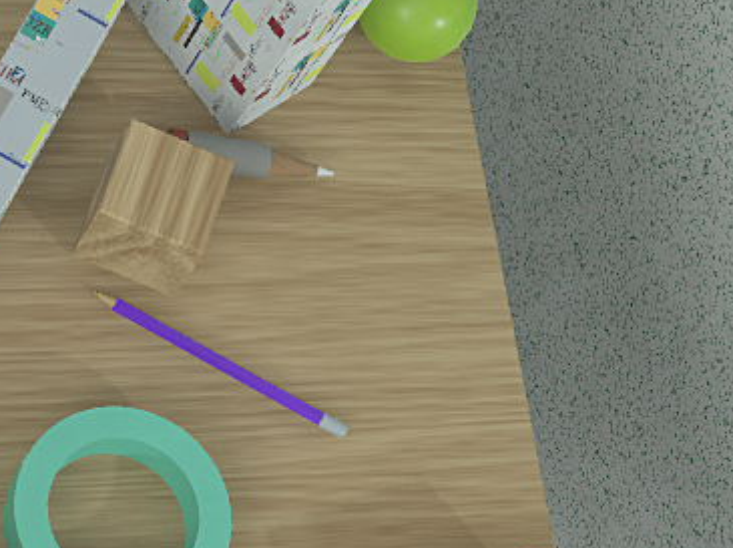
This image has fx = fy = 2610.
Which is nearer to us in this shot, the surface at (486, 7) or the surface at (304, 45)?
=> surface at (304, 45)
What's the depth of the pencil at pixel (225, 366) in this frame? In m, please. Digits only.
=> 1.32
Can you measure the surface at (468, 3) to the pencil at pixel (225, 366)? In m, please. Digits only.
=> 0.25
